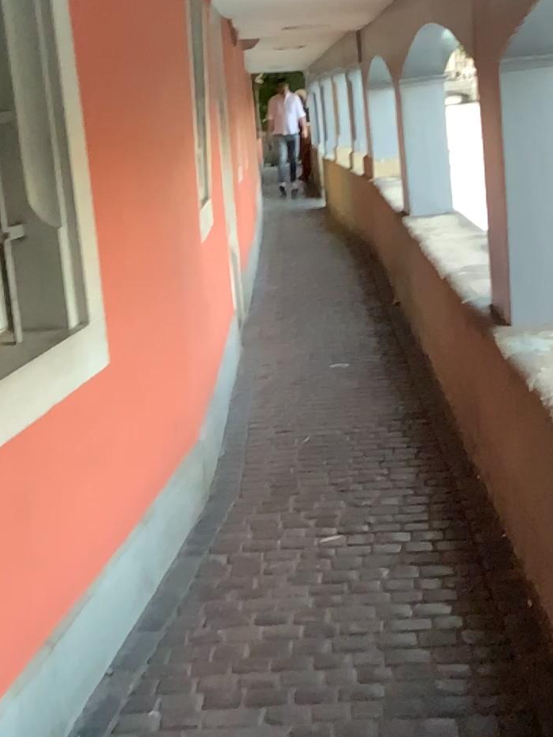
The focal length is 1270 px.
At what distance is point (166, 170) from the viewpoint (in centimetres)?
416

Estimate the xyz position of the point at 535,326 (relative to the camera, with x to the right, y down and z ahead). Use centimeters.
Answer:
(84, -14, 409)

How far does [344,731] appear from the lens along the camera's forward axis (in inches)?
112

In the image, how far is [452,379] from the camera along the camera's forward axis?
437 centimetres

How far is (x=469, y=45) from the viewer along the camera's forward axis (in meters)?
3.92

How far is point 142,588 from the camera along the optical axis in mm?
3671

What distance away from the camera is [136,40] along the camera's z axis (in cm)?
390

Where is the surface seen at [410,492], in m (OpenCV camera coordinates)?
(0.47, 0.44, 4.46)

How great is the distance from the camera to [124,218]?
3.80 meters

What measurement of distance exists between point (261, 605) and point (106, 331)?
34.8 inches

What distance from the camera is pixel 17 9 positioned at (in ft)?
9.87

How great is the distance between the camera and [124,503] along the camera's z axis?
3642 mm

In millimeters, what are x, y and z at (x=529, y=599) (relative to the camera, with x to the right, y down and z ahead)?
(670, 612, 3356)
